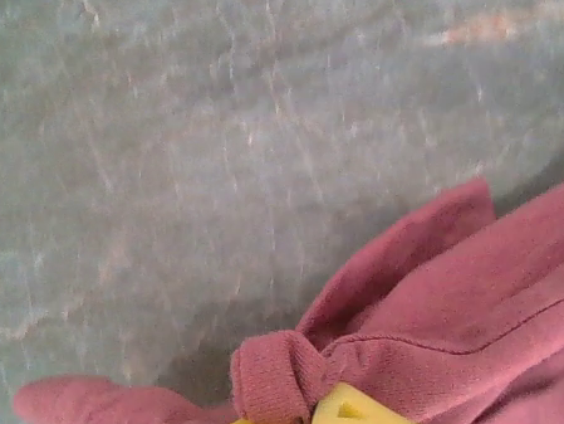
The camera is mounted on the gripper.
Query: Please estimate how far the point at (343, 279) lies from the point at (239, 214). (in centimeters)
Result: 4.8 centimeters
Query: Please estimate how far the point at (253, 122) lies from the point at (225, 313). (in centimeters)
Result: 7.3 centimeters
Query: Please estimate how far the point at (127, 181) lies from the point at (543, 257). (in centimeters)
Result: 15.1 centimeters
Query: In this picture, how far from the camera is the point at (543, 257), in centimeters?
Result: 14.7 centimeters
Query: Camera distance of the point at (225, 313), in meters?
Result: 0.189 meters
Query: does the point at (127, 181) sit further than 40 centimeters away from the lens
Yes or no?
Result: No
